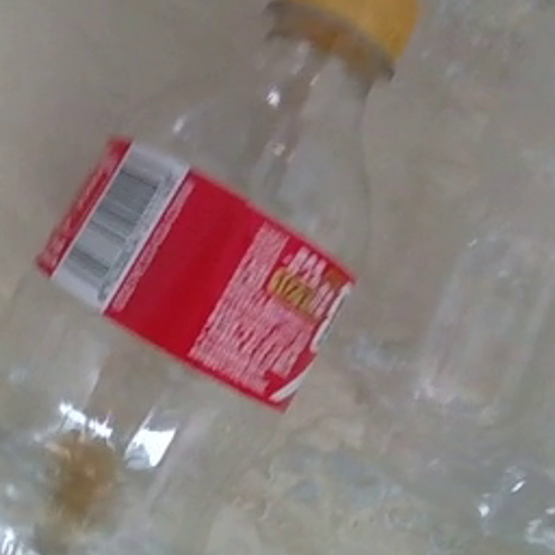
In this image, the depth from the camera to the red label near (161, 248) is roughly 6 inches.
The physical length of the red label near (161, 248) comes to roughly 2 inches.
